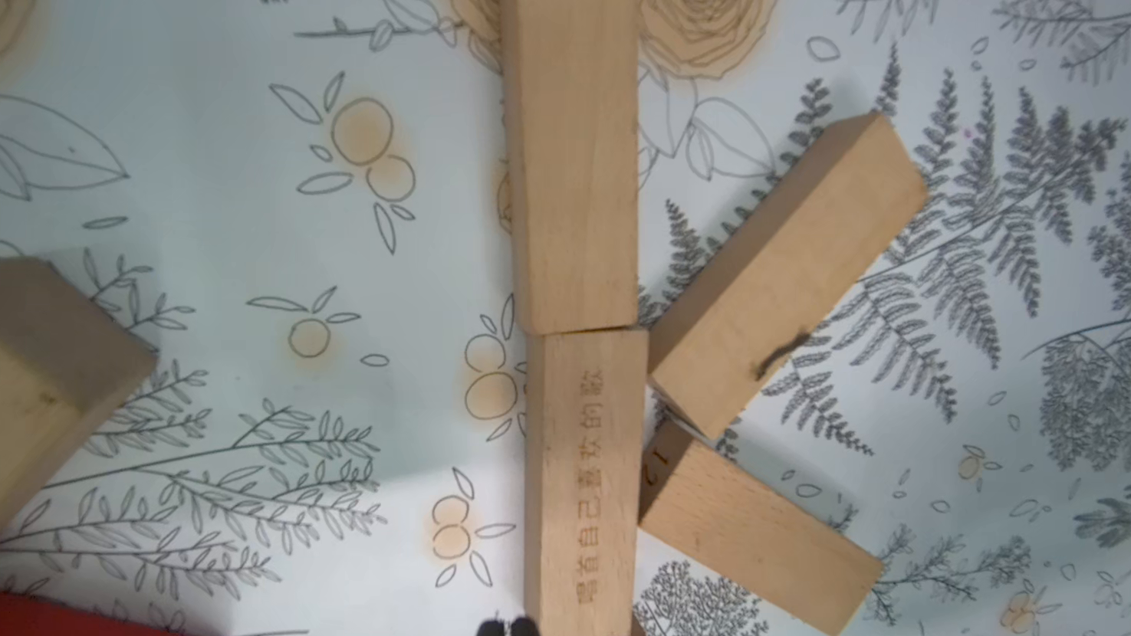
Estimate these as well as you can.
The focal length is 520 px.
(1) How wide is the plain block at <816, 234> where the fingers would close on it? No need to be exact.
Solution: Just about 3cm.
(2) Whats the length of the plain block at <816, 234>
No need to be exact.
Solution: Best guess, 8cm.
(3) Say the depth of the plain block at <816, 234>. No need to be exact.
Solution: The plain block at <816, 234> sits about 12cm away.
